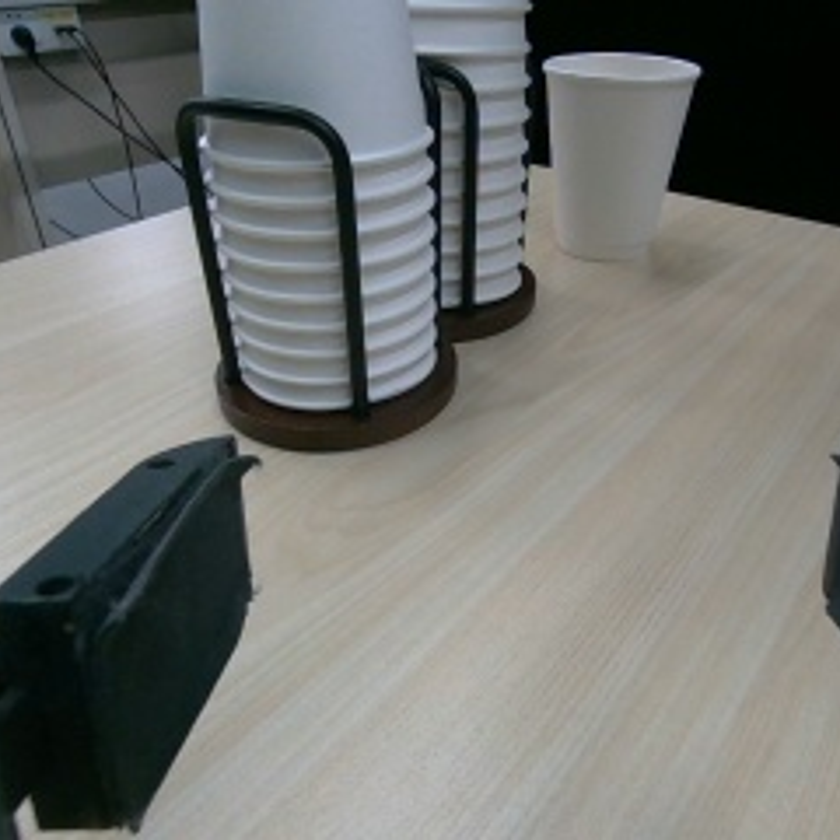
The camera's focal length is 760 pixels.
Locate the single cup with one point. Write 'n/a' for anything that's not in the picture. (621, 148)
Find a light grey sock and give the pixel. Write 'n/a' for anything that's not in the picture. n/a
